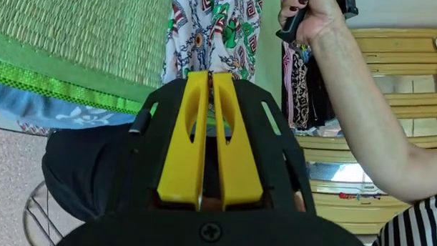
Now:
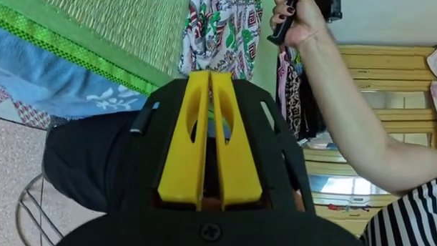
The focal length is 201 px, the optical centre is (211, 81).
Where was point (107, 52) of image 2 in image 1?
[60, 70]
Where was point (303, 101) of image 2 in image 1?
[311, 90]
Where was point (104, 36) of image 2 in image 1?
[54, 51]
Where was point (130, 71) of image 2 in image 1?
[93, 89]
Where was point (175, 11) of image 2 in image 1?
[150, 9]
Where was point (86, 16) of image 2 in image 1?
[29, 32]
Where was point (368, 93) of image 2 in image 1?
[377, 78]
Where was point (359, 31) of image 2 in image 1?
[365, 14]
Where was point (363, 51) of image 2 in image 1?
[371, 35]
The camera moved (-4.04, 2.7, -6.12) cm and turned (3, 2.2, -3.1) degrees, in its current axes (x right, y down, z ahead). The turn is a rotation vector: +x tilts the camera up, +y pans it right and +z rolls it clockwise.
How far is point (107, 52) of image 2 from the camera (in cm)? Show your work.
Same point in image 1: (60, 70)
Lens distortion: too large to triangulate
Depth by eye ≈ 24.7 cm
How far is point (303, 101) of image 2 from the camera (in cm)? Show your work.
Same point in image 1: (311, 90)
Lens distortion: too large to triangulate
Depth by eye ≈ 187.6 cm
